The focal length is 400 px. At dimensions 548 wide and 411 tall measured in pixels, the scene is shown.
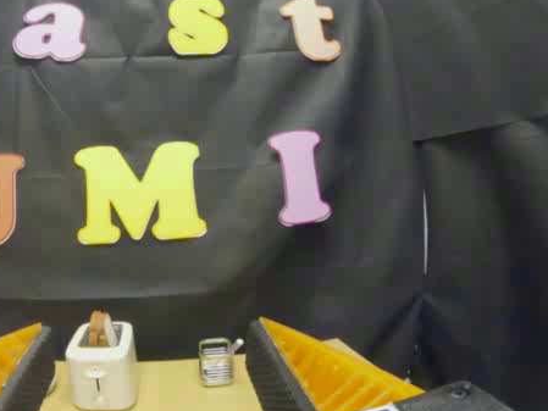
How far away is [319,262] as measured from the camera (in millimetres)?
1130

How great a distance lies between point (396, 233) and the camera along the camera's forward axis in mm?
1207

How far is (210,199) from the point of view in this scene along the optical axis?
105.1 cm

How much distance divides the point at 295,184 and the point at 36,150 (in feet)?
2.390

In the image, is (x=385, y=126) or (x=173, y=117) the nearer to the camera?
(x=173, y=117)

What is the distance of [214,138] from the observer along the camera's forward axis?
42.64 inches

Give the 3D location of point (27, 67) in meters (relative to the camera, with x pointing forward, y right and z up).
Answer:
(0.931, -0.693, 0.464)

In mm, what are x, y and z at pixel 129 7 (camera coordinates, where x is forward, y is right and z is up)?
(1042, -410, 709)

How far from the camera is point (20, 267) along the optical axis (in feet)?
2.883

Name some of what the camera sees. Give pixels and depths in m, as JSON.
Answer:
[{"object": "desk", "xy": [237, 404], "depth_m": 0.722}, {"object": "small rack", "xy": [216, 360], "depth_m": 0.805}, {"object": "toaster", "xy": [101, 368], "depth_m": 0.618}]

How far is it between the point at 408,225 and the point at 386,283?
213 mm

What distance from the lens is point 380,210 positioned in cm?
120.1

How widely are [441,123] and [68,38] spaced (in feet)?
3.870

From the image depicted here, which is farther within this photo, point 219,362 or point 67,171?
point 67,171

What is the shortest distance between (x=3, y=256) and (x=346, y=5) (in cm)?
146.4

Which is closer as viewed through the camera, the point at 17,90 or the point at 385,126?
the point at 17,90

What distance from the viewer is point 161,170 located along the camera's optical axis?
1024 millimetres

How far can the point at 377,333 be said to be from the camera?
1.177m
